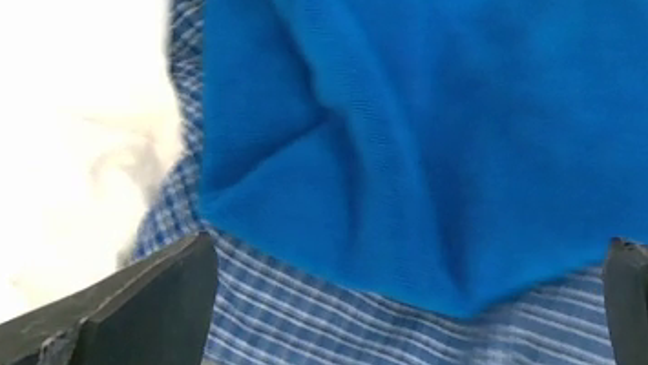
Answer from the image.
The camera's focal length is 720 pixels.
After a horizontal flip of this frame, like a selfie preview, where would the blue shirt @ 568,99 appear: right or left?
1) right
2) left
2
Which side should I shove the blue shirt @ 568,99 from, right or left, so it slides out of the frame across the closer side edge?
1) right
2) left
2
